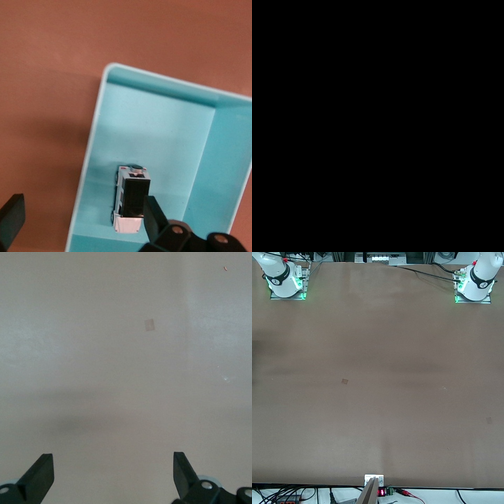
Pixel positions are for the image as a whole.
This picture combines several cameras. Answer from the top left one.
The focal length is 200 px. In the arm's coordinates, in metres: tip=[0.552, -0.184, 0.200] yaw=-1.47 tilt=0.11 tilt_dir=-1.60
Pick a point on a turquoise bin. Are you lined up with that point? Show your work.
Turquoise bin: pixel (240, 174)
Going straight down, the gripper lands at: (80, 145)
Gap right in the image ~ 0.245 m
Gap up in the image ~ -0.036 m
Image right, in the arm's axes = (cos(yaw), sin(yaw)) = (cos(-1.47), sin(-1.47)) = (0.101, -0.995)
Image up, in the arm's axes = (-sin(yaw), cos(yaw)) = (0.995, 0.101)
Move = gap right * image right + gap up * image up = 0.245 * (0.101, -0.995) + (-0.036) * (0.995, 0.101) = (-0.011, -0.247) m
Target = tip + move = (0.552, -0.184) + (-0.011, -0.247) = (0.541, -0.431) m
Distance to move = sqrt((-0.011)**2 + (-0.247)**2) = 0.247 m
Lined up (within 0.02 m)? 0.247 >= 0.02, so no
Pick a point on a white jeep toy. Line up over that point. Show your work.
White jeep toy: pixel (130, 199)
Going straight down, the gripper lands at: (80, 145)
Gap right in the image ~ 0.079 m
Gap up in the image ~ -0.081 m
Image right, in the arm's axes = (cos(yaw), sin(yaw)) = (cos(-1.47), sin(-1.47)) = (0.101, -0.995)
Image up, in the arm's axes = (-sin(yaw), cos(yaw)) = (0.995, 0.101)
Move = gap right * image right + gap up * image up = 0.079 * (0.101, -0.995) + (-0.081) * (0.995, 0.101) = (-0.073, -0.087) m
Target = tip + move = (0.552, -0.184) + (-0.073, -0.087) = (0.479, -0.271) m
Distance to move = sqrt((-0.073)**2 + (-0.087)**2) = 0.114 m
Lined up before moving (within 0.02 m)? 0.114 >= 0.02, so no
